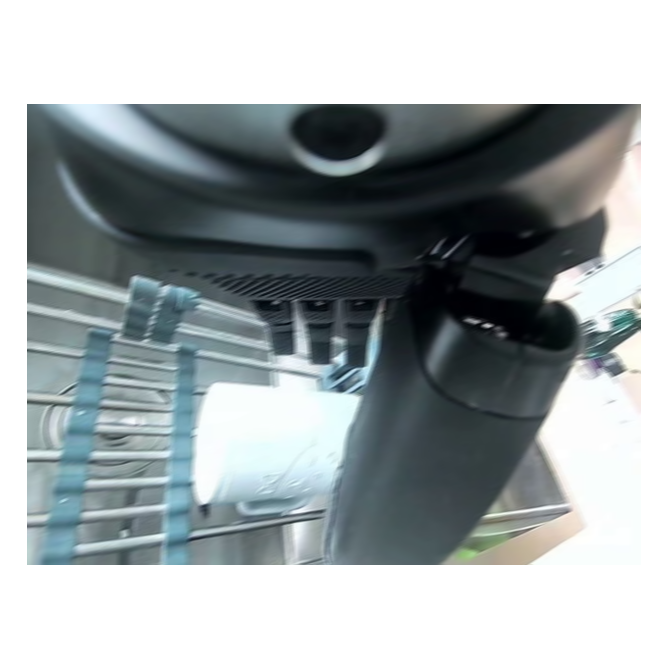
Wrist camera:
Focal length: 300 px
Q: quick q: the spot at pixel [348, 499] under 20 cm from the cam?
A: Yes
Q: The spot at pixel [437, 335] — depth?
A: ~5.4 cm
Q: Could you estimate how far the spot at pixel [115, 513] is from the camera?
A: ~17.4 cm
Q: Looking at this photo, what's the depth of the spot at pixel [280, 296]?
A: ~9.6 cm
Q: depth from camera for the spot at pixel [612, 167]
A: ~4.2 cm
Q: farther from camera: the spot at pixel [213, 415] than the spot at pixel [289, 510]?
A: No
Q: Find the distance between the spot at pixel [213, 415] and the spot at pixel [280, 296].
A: ~10.7 cm
